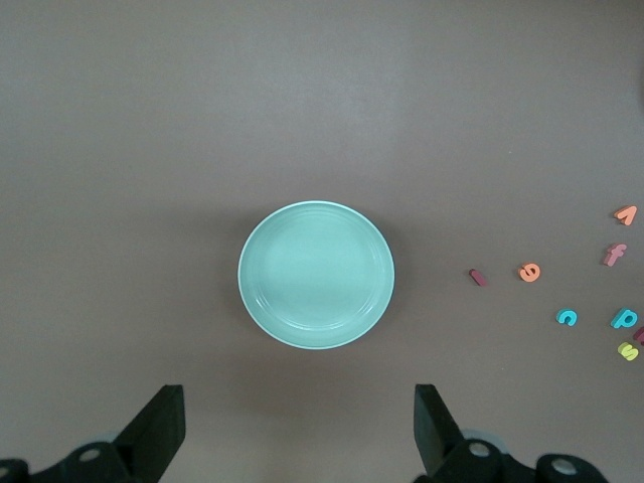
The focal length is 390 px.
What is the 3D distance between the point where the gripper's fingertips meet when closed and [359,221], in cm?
34.1

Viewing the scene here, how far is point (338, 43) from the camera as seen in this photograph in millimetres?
454

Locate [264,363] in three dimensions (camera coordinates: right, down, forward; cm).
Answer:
(-8.6, 16.6, 55.0)

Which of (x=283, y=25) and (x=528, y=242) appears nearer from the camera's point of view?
(x=283, y=25)

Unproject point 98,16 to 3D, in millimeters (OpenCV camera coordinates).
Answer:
(-260, -262, 442)

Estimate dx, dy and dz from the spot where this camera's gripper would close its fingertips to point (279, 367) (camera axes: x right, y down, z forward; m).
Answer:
(-0.055, 0.110, 0.388)

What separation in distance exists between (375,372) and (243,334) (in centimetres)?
19.6

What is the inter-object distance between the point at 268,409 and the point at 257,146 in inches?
14.62

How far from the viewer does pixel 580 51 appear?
46.1 cm

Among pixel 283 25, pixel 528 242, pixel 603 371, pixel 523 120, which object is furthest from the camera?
pixel 603 371

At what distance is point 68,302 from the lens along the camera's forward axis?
523 mm

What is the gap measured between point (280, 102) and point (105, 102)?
210 millimetres

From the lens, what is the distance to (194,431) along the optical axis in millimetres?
574

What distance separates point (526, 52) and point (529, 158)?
0.124 metres

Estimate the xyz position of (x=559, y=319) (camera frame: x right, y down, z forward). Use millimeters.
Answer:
(327, 102, 538)

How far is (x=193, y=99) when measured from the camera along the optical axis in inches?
18.31

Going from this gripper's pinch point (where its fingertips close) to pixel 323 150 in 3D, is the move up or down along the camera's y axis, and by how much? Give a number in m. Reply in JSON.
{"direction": "up", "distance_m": 0.180}

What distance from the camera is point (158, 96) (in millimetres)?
464

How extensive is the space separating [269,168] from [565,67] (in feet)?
1.240

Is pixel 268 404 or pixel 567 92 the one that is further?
pixel 268 404

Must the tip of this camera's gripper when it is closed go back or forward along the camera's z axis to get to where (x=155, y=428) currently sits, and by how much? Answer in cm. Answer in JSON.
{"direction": "back", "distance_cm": 4.0}

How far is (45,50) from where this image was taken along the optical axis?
0.450 m

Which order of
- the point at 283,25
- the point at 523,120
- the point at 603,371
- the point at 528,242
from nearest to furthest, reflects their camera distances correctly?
the point at 283,25 < the point at 523,120 < the point at 528,242 < the point at 603,371

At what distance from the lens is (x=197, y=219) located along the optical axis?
500 mm

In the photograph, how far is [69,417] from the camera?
0.564 m

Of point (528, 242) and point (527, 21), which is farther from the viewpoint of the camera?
point (528, 242)

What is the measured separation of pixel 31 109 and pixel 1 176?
95mm
